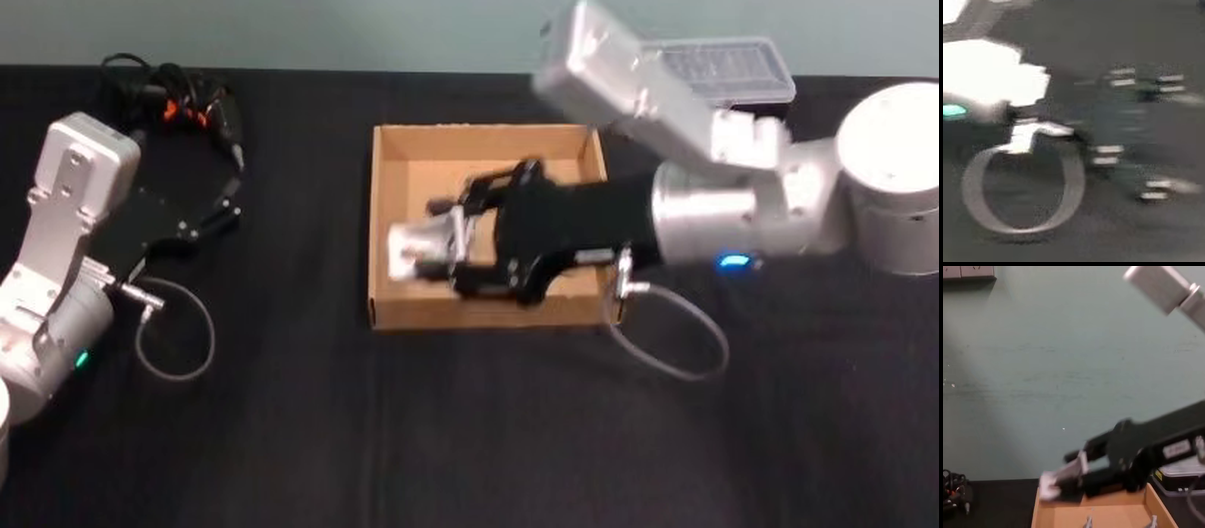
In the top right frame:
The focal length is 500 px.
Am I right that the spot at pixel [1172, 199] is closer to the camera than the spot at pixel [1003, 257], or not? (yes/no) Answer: no
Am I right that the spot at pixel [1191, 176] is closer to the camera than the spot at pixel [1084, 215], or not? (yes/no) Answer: no
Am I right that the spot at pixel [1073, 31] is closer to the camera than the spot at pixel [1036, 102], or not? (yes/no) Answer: no
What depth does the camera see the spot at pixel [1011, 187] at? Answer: 443 millimeters
